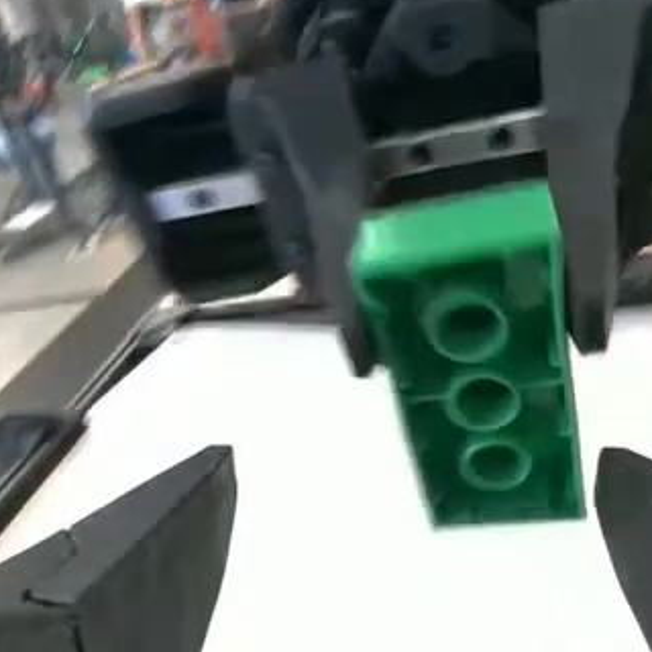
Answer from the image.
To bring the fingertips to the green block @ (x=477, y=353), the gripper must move 0.010 m to the right, 0.018 m up and 0.010 m forward.
